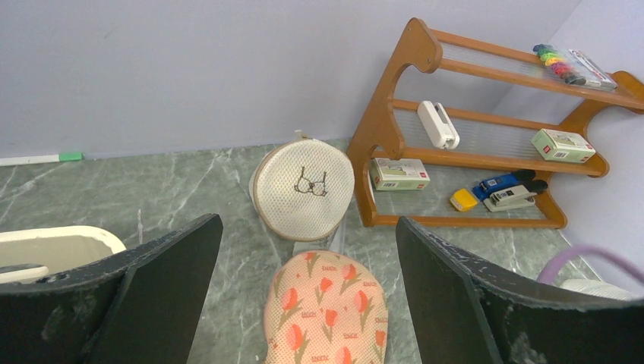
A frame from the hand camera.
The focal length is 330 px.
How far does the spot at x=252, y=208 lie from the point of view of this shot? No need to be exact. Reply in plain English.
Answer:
The spot at x=252, y=208 appears at a camera distance of 22 in.
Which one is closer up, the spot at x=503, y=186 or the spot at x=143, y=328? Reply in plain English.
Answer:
Comparing the spot at x=503, y=186 with the spot at x=143, y=328, the nearer to the camera is the spot at x=143, y=328.
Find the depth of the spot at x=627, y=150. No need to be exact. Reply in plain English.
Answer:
The distance from the camera to the spot at x=627, y=150 is 25 in.
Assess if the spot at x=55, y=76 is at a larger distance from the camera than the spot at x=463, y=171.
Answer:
no
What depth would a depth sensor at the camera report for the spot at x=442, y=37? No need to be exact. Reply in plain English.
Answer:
The spot at x=442, y=37 appears at a camera distance of 20 in.
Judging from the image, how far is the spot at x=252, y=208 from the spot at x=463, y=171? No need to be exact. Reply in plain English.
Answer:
The distance separating the spot at x=252, y=208 and the spot at x=463, y=171 is roughly 20 in.
